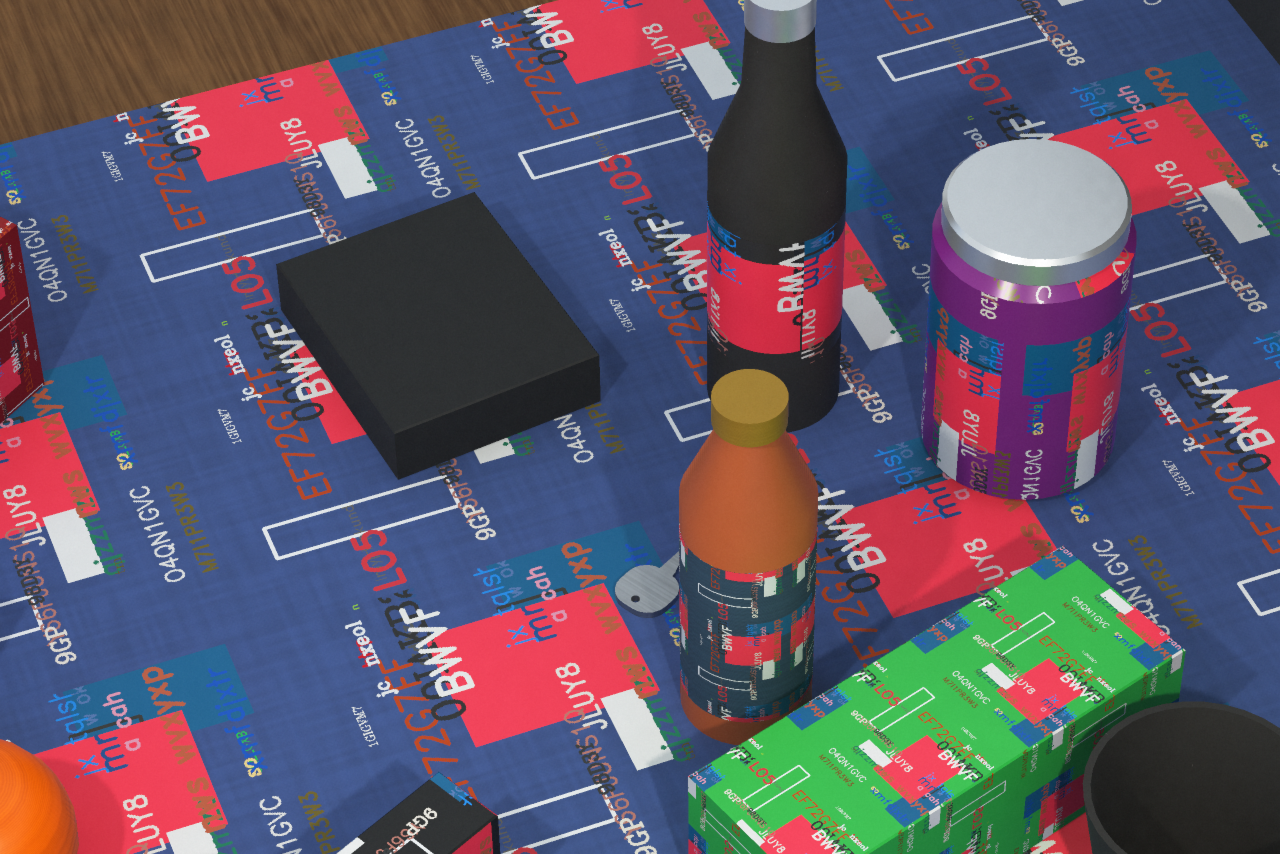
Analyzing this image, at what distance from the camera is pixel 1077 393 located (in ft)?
5.35

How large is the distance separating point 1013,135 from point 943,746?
0.45m

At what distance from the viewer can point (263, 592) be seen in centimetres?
164.5

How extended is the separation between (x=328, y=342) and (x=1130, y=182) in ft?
1.31

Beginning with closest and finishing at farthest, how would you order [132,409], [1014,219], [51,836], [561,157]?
[51,836] → [1014,219] → [132,409] → [561,157]

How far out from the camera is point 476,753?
1.58m

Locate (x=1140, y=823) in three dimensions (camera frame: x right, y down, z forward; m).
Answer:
(0.199, 0.158, 1.517)

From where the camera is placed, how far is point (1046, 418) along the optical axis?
1.64 metres

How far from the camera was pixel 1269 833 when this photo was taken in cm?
150.0

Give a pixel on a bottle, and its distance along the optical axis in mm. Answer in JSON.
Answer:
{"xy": [746, 565], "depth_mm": 1503}

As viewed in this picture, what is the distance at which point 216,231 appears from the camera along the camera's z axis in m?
1.81

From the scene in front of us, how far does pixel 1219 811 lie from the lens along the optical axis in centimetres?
151.5

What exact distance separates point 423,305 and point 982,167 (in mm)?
272

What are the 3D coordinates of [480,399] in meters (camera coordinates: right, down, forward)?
(-0.070, -0.012, 1.683)

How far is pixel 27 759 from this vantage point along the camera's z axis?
1495mm

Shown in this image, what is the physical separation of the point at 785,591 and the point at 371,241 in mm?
333

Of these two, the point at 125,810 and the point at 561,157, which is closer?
the point at 125,810

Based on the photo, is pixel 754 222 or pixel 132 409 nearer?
pixel 754 222
